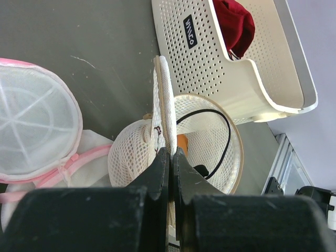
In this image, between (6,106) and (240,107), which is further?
(240,107)

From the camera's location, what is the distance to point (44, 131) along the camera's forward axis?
0.833 feet

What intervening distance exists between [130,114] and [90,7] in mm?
209

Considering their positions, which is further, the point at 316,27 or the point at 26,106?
the point at 316,27

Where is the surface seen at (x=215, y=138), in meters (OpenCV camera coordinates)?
(0.069, 0.019, 0.319)

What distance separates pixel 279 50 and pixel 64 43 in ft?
1.536

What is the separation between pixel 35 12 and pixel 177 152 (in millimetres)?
331

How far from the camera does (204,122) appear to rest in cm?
31.8

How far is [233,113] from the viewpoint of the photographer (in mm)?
344

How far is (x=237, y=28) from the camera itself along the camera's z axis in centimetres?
36.5

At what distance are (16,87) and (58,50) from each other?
8.9cm

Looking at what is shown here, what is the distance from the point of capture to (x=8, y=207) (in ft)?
0.651

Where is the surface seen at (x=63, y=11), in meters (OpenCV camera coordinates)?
(-0.177, -0.189, 0.335)

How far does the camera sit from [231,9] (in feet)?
1.141

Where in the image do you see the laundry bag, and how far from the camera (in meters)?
[207,142], 0.326 meters

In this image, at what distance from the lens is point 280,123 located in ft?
2.443

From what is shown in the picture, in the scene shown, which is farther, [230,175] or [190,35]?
[190,35]

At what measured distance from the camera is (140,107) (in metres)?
0.385
